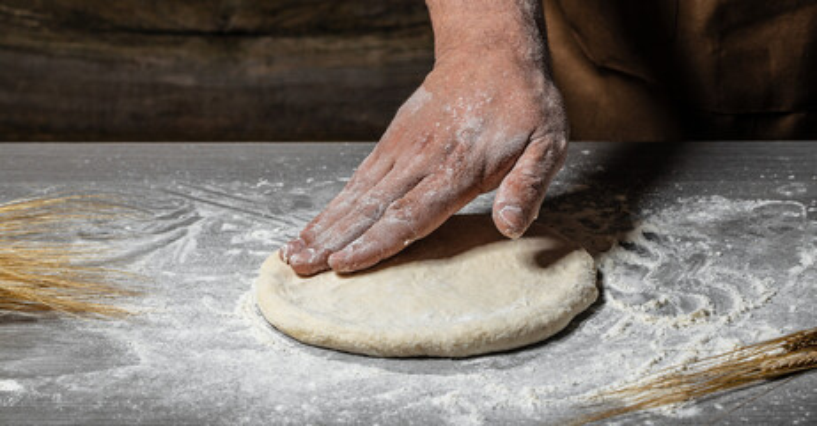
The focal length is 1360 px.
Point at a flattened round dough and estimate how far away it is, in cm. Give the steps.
Position in the image: (438, 293)
Edge pixels: (264, 315), (594, 279)
Span in pixels = √((594 - 264)² + (315 - 279)²) = 332 px
Physical span ≈ 22.0 cm
Distance from the camera = focal length · physical span / span in pixels = 1360 · 22.0 / 332 = 90.1 cm
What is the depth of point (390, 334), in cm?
85.5
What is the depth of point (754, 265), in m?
0.968
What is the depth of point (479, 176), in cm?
96.7
